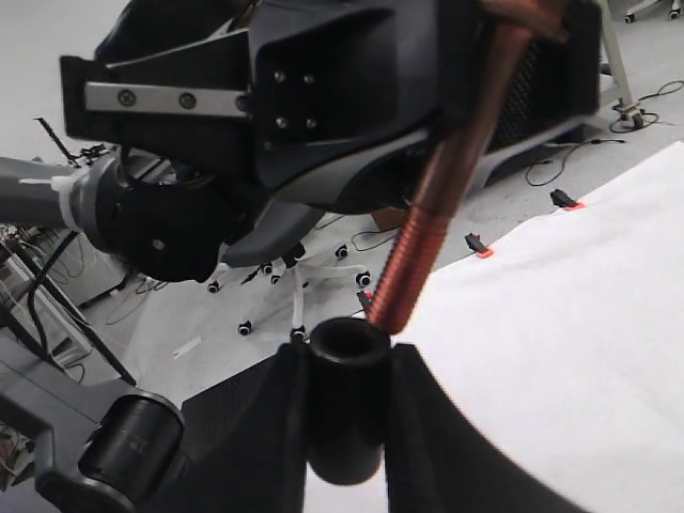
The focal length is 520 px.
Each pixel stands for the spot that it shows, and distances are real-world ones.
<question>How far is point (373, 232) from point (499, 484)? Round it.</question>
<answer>270 cm.</answer>
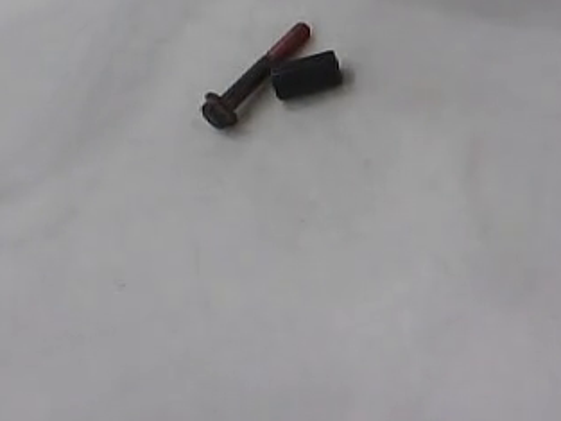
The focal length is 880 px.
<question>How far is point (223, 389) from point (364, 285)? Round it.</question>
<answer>8 cm.</answer>
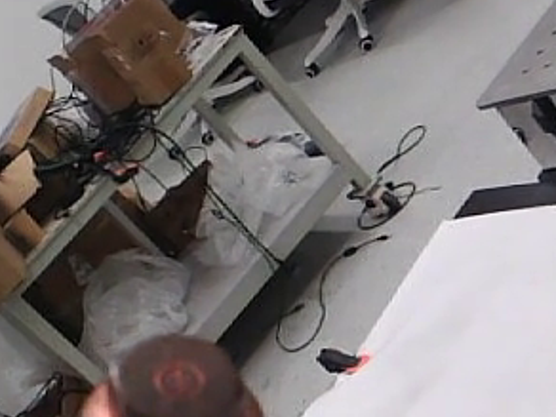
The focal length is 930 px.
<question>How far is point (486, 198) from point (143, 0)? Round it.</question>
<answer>193 cm.</answer>
